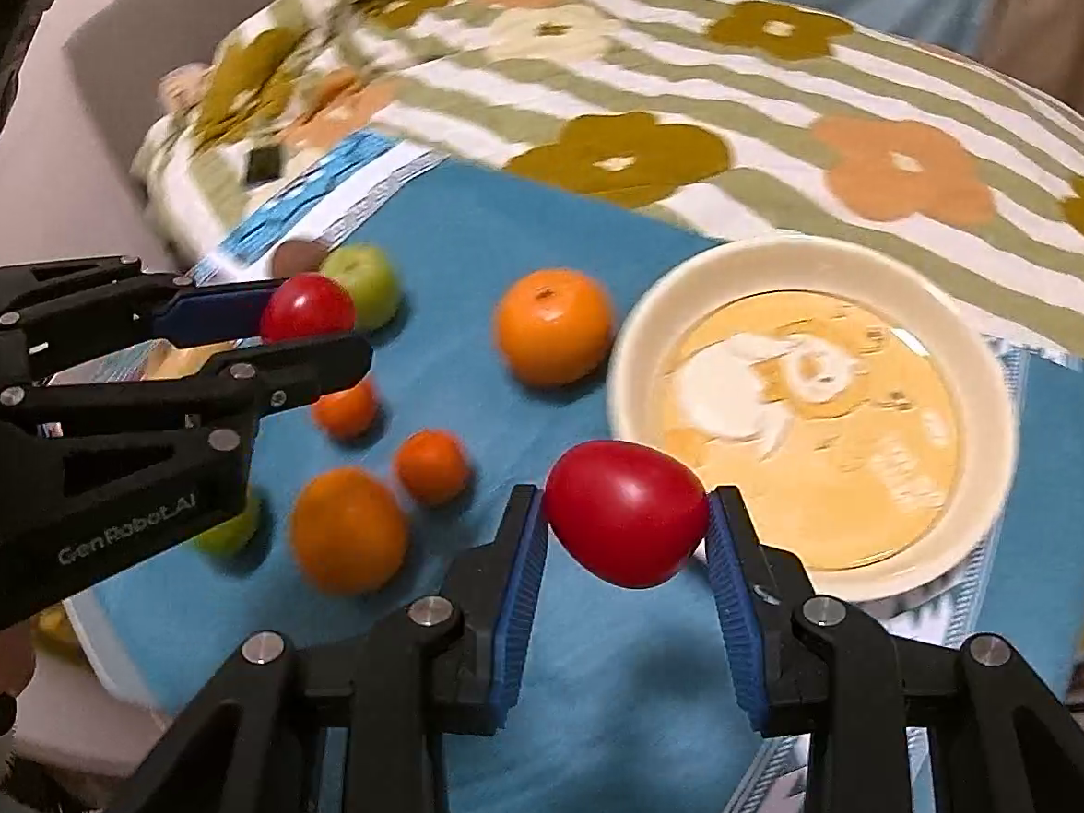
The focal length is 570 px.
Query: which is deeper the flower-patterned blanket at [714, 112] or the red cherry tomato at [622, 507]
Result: Probably the flower-patterned blanket.
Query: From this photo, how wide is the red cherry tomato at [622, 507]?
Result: About 3.2cm.
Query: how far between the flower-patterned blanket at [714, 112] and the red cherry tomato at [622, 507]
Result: 78.1cm
